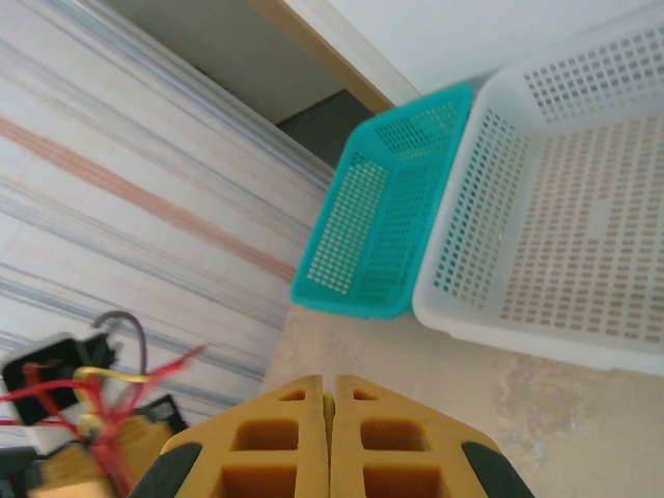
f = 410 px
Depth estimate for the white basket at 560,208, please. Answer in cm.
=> 48.3 cm
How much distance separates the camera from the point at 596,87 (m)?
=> 0.470 m
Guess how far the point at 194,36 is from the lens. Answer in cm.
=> 313.3 cm
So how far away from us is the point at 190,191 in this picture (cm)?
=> 80.6 cm
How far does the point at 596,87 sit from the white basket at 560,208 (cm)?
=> 14.3 cm
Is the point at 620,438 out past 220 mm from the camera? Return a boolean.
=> True
